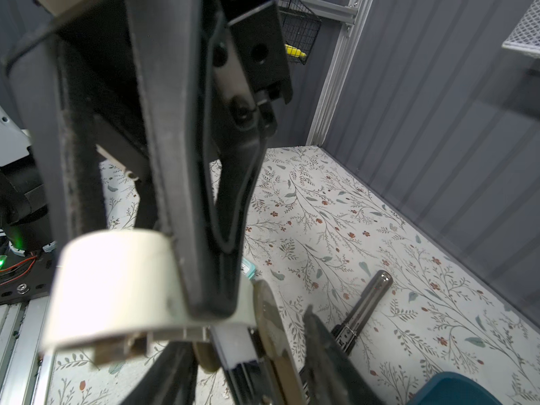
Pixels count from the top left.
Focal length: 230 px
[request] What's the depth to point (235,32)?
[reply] 3.1 inches.
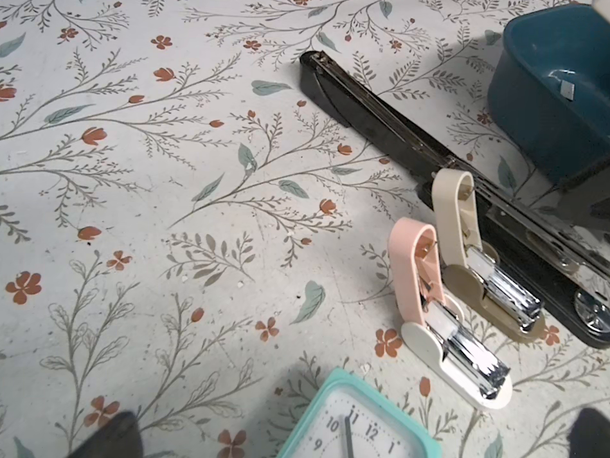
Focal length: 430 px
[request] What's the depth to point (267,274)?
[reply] 10.5 inches.
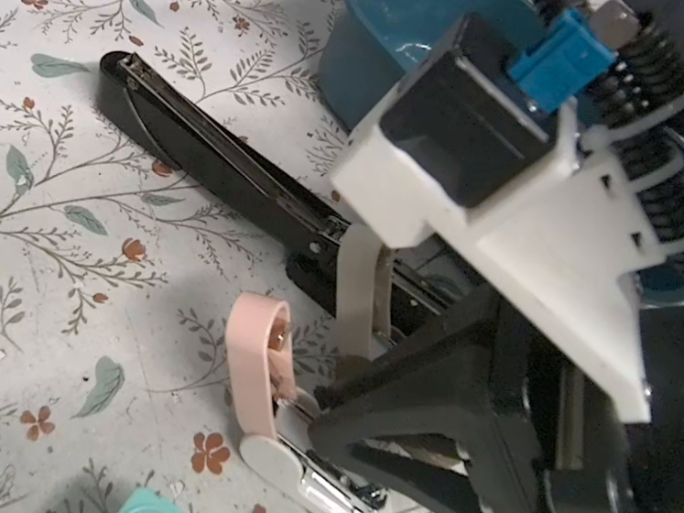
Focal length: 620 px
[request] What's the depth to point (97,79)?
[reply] 12.7 inches.
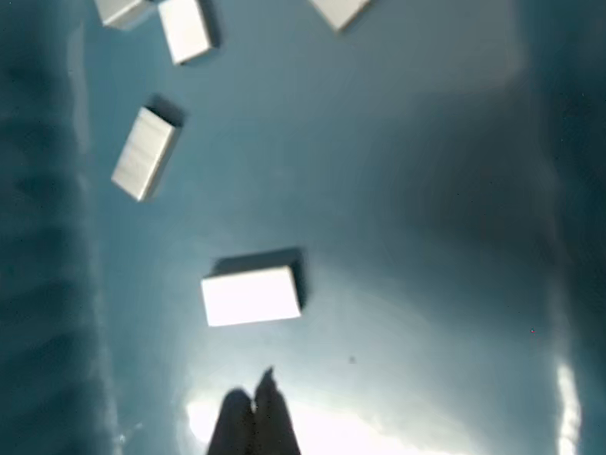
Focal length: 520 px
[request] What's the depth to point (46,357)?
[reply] 6.3 inches.
